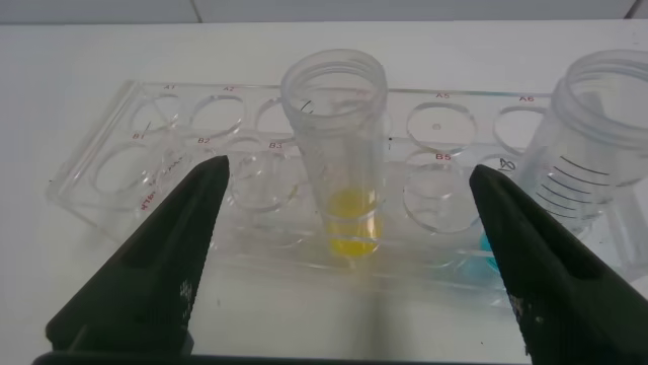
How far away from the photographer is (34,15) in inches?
15.06

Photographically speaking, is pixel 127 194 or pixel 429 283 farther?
pixel 127 194

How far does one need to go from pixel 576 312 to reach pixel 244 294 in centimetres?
16.7

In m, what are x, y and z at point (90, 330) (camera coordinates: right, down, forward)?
(-0.045, 0.028, 0.063)

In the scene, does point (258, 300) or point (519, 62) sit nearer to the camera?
point (258, 300)

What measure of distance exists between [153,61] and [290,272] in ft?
0.916

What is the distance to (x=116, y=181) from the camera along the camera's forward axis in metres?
0.259

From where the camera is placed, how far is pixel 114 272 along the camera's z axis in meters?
0.075

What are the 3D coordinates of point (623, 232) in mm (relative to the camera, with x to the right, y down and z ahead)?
(176, 27, 189)

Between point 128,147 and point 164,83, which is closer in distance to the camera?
point 128,147

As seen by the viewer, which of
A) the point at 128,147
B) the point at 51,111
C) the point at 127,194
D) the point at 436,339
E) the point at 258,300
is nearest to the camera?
the point at 436,339

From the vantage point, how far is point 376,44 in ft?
1.023

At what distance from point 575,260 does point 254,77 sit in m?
0.289

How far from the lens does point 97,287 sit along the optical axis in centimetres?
7.1

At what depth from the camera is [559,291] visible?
0.073m

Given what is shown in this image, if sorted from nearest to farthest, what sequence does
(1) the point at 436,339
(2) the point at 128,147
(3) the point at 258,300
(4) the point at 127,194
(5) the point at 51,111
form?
(1) the point at 436,339, (3) the point at 258,300, (4) the point at 127,194, (2) the point at 128,147, (5) the point at 51,111

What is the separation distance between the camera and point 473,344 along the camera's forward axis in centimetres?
16.9

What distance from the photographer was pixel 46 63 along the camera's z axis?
366 millimetres

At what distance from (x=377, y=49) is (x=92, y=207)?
0.275 meters

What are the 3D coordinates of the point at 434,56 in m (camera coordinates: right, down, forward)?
(0.101, -0.116, 0.291)

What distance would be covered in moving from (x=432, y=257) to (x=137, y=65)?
0.343m

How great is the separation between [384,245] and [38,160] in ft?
0.991

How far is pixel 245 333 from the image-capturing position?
0.185 m
